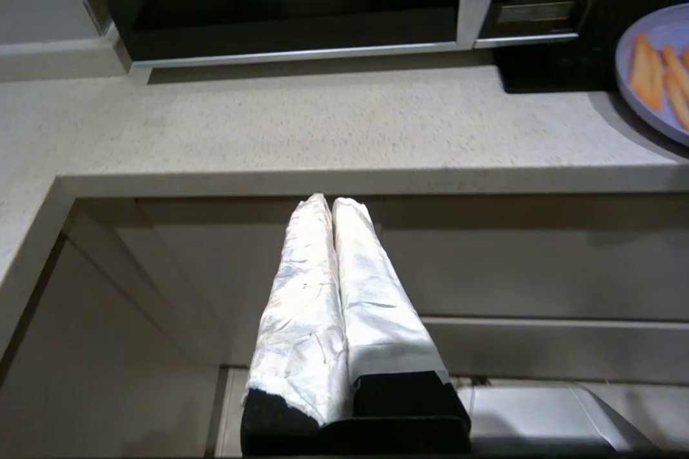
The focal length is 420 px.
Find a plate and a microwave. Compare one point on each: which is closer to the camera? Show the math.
Plate: at (670, 26), depth ≈ 40.7 cm
Microwave: at (178, 33), depth ≈ 46.2 cm
Compare the depths: 40.7 < 46.2
Closer: plate
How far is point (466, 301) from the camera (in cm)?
64.6
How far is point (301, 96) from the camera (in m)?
0.464
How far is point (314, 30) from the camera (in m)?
0.446
